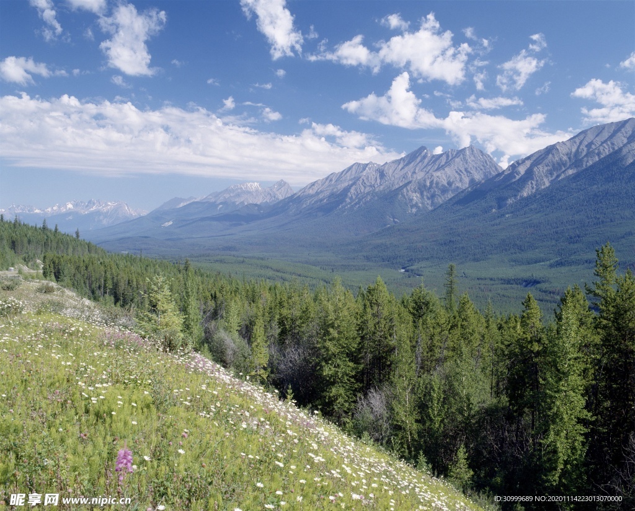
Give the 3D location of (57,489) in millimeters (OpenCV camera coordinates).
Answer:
(-3180, 2865, 4137)

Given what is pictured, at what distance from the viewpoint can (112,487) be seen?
14.3 ft

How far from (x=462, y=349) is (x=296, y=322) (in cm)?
2606

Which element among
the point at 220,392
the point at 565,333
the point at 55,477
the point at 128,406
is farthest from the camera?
the point at 565,333

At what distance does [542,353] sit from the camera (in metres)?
24.2

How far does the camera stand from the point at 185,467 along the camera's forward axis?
17.3ft

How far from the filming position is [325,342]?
98.0 ft

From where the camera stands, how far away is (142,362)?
951cm

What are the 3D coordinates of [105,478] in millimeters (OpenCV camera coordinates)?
(-2836, 2981, 4508)

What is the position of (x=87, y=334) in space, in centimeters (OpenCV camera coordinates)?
(-777, 268, 1141)

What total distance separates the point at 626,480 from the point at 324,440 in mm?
20181

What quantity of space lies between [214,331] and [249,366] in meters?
17.0

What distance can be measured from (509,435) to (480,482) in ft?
30.0

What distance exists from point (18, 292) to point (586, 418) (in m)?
40.4

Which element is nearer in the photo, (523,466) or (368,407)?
(523,466)

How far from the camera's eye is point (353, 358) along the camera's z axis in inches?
1423

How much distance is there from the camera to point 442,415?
81.6ft

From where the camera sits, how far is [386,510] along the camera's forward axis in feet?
21.3

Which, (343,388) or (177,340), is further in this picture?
(343,388)

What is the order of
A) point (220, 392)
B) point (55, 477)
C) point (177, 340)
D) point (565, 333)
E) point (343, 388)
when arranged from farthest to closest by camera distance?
point (343, 388)
point (565, 333)
point (177, 340)
point (220, 392)
point (55, 477)

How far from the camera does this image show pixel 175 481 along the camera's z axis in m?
4.78

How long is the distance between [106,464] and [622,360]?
2685cm

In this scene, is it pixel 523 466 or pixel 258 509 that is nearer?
pixel 258 509
